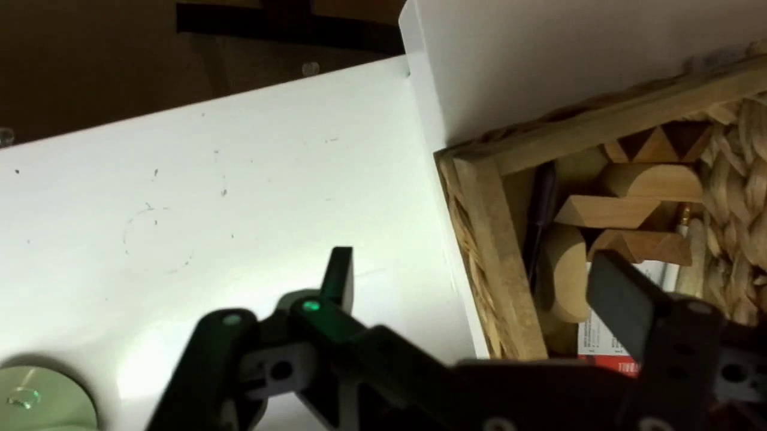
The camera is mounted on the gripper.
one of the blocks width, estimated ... 21 mm
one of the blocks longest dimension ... 61 mm
